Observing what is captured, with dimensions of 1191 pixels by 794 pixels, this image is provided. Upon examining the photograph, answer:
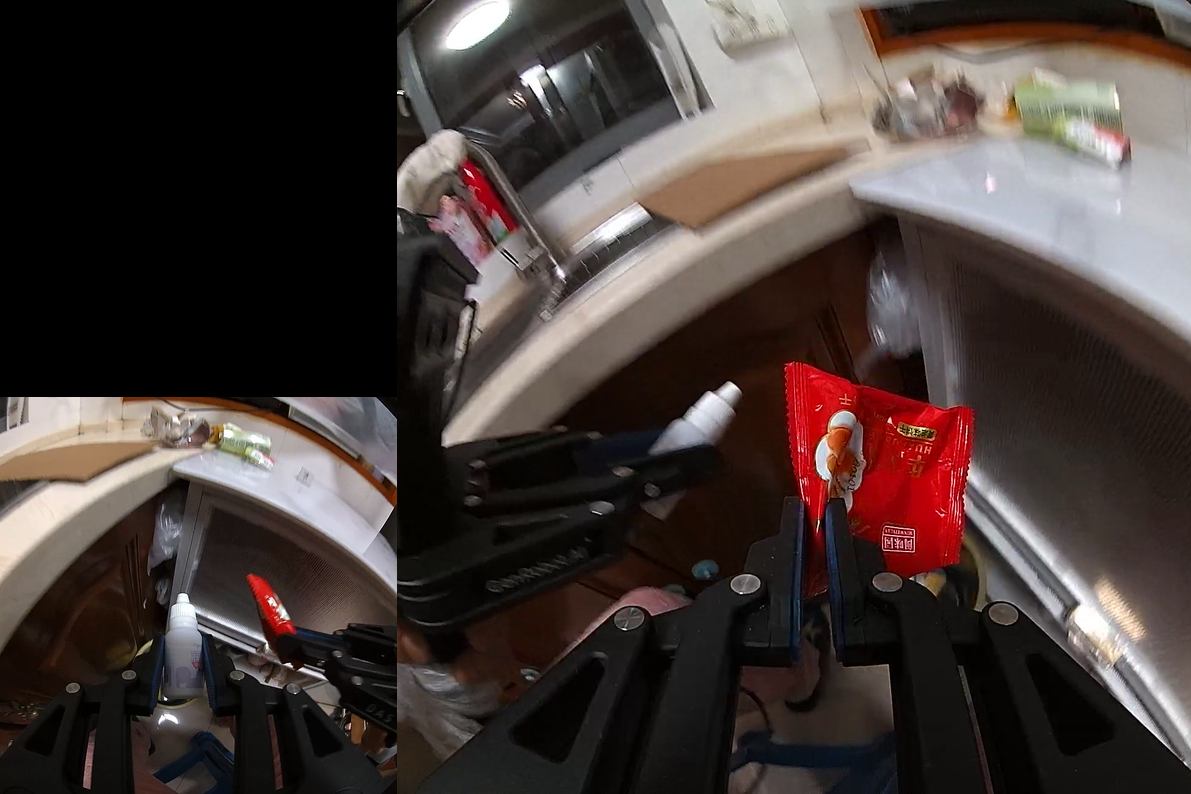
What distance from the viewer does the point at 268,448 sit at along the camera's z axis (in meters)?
0.275

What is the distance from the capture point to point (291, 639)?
110 mm

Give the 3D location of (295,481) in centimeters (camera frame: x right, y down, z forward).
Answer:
(20.9, -23.7, 31.0)

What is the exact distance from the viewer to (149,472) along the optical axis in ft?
0.533

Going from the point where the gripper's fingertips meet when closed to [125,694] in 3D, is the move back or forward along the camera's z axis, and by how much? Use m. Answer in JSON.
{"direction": "back", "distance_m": 0.068}

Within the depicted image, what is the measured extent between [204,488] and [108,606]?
0.201 metres

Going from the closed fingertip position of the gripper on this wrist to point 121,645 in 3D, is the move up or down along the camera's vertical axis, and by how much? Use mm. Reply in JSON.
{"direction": "down", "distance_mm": 77}

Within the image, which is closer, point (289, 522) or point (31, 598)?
point (31, 598)

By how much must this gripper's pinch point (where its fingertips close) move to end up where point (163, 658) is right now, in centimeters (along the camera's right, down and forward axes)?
(-1.1, 0.6, -2.5)

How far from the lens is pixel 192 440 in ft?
0.841

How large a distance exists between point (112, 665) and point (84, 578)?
11.21 inches

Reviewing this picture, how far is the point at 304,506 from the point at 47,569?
29.0 centimetres

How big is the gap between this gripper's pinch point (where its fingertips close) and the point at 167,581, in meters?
0.296

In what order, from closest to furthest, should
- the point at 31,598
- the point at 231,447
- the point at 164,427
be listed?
the point at 31,598
the point at 164,427
the point at 231,447

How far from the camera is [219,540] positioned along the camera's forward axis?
10.42 inches

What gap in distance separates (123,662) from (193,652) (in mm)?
423

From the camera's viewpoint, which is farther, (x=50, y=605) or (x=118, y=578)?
(x=118, y=578)

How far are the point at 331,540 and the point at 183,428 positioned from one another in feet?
0.993

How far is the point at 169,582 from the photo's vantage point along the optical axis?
0.413 m

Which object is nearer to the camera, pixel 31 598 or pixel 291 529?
pixel 31 598

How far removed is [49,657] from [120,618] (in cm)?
16.2

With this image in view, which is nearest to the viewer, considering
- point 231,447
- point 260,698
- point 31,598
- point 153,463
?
point 260,698

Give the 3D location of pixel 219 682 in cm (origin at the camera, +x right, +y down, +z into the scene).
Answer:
(1.0, 3.7, 7.6)

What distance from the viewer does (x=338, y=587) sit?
234 millimetres

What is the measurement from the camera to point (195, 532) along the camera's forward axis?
0.263 meters

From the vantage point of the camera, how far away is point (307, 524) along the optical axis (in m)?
0.177

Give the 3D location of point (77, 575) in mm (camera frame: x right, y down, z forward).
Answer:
(-113, -19, 153)
